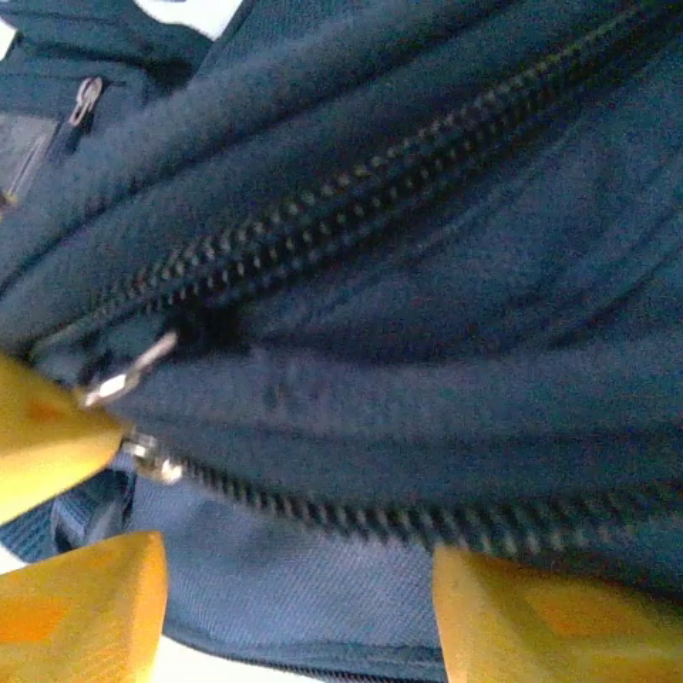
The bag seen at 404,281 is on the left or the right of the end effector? right
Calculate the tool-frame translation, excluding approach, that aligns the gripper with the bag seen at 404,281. right by 1.6 cm; up by 4.3 cm
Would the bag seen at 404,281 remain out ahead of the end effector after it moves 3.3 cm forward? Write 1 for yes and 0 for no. 0
